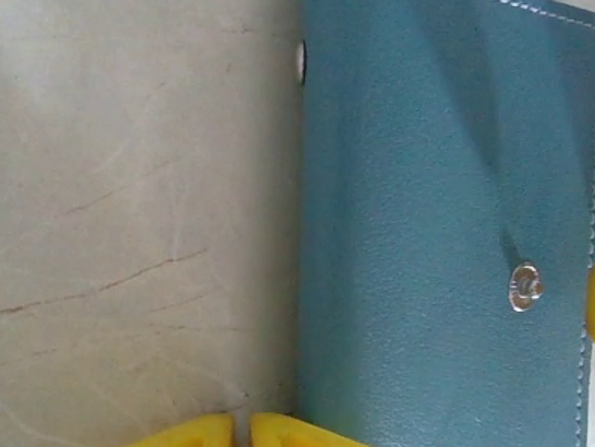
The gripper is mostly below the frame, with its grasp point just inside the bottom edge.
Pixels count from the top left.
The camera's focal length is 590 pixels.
Could you tell me the side and height adjustment to line the gripper up with the small metal stud near (x=528, y=285)? I need it in millimeters. No need to be exact.
=> Right: 53 millimetres / up: 14 millimetres.
In gripper-forward terms, how far away is the small metal stud near (x=528, y=285) from the tips? I need it in millimeters. No need to be exact.
=> 24 millimetres.
